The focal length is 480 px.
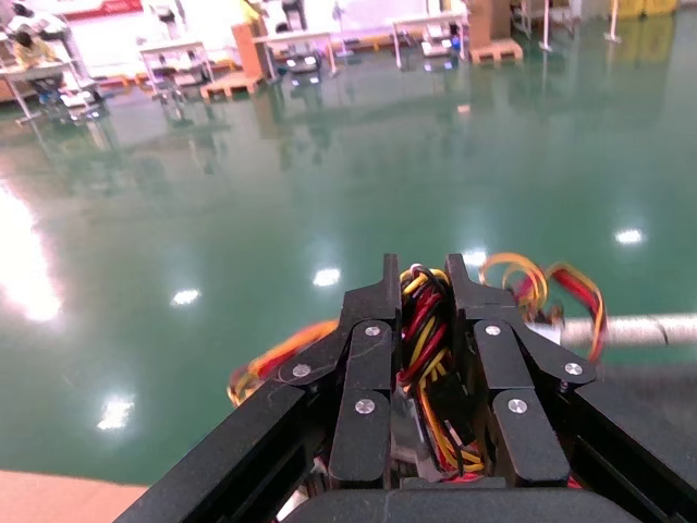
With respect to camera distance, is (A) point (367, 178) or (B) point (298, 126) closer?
(A) point (367, 178)

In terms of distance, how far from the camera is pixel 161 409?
1.729m

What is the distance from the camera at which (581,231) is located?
235.5cm

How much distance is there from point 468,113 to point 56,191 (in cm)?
371.8

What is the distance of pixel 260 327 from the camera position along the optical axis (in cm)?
206.4

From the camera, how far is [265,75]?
7685 millimetres

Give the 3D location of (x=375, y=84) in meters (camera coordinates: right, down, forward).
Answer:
(0.366, -2.354, 6.326)

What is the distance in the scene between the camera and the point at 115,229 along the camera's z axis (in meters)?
3.252

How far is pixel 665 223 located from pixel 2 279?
11.880 ft

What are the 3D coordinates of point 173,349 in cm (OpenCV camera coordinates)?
(-71.5, 36.3, 202.4)

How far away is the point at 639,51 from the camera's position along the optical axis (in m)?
6.086

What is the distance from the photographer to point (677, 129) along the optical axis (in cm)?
345.2

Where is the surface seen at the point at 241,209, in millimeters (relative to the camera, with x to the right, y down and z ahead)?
(-703, -343, 3236)

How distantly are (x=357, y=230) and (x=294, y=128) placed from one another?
8.392ft

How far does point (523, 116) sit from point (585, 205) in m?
1.998

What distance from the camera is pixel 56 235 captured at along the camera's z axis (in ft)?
10.793

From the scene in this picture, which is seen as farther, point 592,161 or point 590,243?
point 592,161

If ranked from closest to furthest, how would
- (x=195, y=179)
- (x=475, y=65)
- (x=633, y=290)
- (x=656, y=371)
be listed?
(x=656, y=371) → (x=633, y=290) → (x=195, y=179) → (x=475, y=65)

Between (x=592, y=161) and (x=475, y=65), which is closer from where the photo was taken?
(x=592, y=161)

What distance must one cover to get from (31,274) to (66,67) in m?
6.152

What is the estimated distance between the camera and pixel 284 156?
13.588 ft

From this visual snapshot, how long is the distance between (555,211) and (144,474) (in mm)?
2291

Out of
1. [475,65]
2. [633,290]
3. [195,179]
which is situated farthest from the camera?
[475,65]
